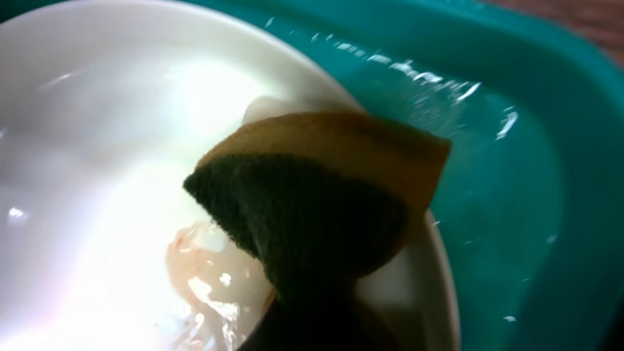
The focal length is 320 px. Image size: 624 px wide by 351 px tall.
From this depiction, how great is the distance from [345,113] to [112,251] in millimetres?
94

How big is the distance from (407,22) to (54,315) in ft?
0.491

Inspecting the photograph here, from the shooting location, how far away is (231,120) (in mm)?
99

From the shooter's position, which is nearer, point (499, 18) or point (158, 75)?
point (499, 18)

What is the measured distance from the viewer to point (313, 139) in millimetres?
90

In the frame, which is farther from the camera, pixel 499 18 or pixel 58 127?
pixel 58 127

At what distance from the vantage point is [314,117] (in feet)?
0.302

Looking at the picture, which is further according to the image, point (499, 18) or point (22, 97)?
point (22, 97)

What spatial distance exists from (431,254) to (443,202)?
0.015m

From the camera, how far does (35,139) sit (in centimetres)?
10.6

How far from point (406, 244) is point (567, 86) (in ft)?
0.186

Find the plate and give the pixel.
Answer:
(117, 146)

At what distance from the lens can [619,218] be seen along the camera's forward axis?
0.079 metres

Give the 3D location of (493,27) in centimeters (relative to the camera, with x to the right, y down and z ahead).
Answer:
(4.5, -3.6, 7.7)

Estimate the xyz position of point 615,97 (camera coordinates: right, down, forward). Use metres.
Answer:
(0.073, -0.018, 0.075)

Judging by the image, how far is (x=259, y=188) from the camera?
90mm

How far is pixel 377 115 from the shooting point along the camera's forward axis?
0.301 feet

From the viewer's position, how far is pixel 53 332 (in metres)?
0.111
